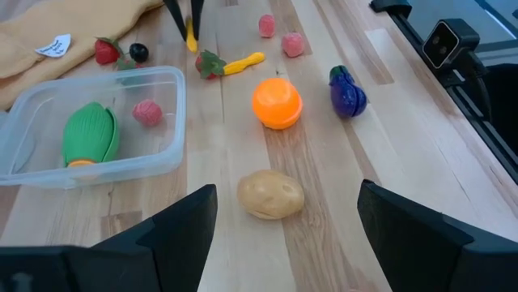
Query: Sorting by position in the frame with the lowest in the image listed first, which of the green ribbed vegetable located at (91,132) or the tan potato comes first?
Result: The tan potato
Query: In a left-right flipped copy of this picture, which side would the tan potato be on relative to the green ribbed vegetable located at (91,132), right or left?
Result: Left
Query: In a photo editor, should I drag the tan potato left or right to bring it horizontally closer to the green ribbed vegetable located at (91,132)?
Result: Left
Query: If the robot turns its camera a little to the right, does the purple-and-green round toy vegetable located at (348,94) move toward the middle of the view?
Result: Yes
